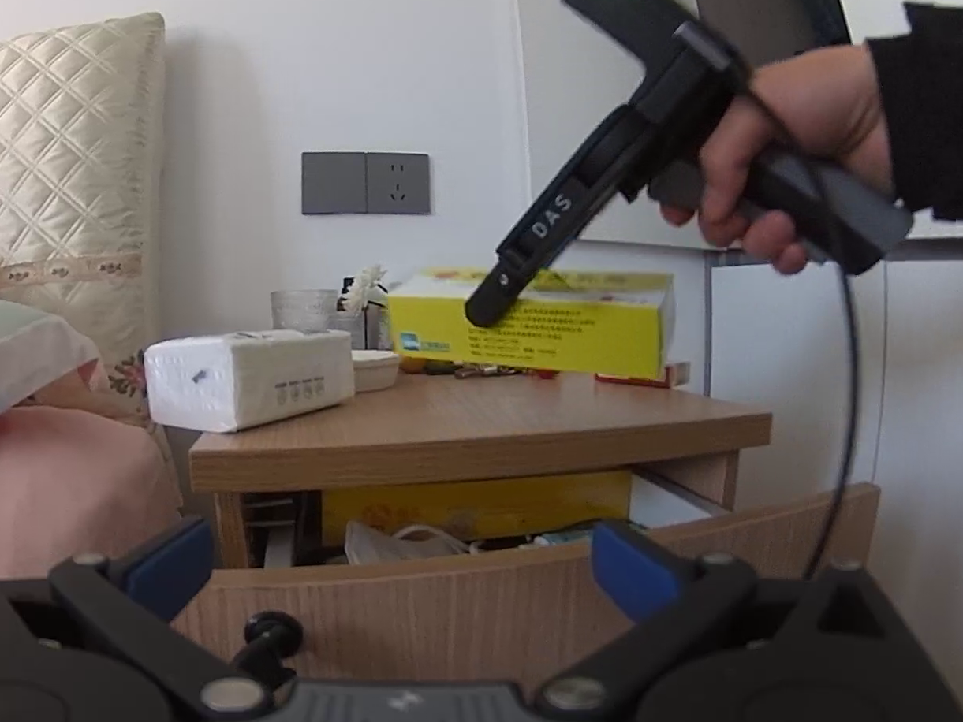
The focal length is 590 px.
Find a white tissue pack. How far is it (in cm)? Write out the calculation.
Position in the image: (244, 379)
Opposite edges: (245, 332), (255, 425)
Size in pixels = √((255 - 245)² + (425 - 332)²) = 94 px
Physical size ≈ 5.7 cm
Distance = focal length · physical size / size in pixels = 590 · 5.7 / 94 = 35.8 cm
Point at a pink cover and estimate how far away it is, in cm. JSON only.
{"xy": [47, 486], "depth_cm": 33.2}
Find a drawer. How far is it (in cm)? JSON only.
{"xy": [516, 614], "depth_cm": 22.6}
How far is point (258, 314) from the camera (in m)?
0.73
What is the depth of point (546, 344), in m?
0.27
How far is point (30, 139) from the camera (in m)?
0.52
